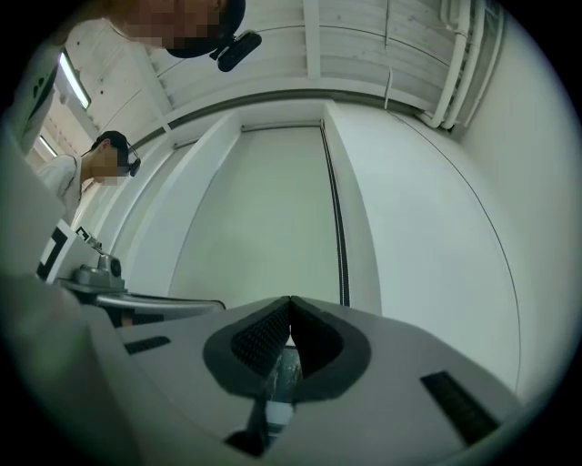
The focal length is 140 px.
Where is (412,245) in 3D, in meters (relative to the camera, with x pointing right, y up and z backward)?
(0.311, -0.035, -0.286)

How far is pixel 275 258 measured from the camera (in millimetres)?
509

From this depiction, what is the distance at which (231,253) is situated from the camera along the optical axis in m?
0.53

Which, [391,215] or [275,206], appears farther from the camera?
[275,206]

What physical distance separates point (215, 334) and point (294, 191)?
65.9cm

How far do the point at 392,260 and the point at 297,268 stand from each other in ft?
1.01

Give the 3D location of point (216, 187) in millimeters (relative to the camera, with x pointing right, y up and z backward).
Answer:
(-433, 258, -721)

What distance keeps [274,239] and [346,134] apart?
60.4 centimetres

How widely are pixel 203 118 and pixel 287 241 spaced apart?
4.775 ft

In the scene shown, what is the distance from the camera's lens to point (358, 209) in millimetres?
393

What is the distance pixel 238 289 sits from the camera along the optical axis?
45.9cm

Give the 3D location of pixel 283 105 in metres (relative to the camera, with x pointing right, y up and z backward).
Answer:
(-0.068, 1.044, -0.898)

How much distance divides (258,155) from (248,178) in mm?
243

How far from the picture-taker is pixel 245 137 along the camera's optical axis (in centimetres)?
99.1

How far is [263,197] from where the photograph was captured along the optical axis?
65.2 cm

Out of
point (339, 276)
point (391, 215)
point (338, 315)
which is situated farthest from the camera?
point (339, 276)

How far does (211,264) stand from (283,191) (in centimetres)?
46.5

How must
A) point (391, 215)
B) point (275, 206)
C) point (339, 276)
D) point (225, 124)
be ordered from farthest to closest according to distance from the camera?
1. point (225, 124)
2. point (275, 206)
3. point (339, 276)
4. point (391, 215)

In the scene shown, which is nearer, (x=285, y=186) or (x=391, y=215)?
(x=391, y=215)

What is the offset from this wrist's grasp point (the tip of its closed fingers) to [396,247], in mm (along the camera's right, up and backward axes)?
(264, 15, -180)

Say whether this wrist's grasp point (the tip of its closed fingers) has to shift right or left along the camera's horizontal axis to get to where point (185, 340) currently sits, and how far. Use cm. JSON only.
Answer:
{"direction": "left", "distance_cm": 3.7}

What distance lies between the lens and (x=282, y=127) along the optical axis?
40.48 inches

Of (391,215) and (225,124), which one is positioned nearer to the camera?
(391,215)

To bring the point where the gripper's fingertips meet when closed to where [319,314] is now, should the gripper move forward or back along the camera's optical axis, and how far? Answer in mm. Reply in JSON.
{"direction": "back", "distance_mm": 34}

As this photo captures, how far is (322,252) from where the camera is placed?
0.51 meters

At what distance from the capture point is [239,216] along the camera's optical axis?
61.0 cm

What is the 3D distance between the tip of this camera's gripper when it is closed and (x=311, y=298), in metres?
0.38
